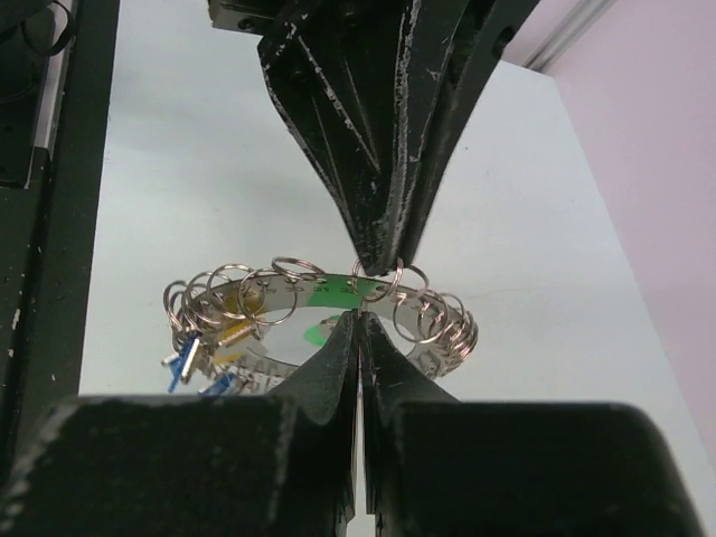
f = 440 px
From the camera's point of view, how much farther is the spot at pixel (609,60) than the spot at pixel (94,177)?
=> around 30.9 cm
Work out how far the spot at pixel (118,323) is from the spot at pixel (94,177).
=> around 13.8 cm
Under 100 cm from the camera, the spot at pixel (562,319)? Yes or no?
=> yes
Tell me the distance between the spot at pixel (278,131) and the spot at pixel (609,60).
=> around 56.0 cm
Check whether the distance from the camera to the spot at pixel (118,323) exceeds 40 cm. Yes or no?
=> no
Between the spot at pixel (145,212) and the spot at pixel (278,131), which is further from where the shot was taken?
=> the spot at pixel (278,131)
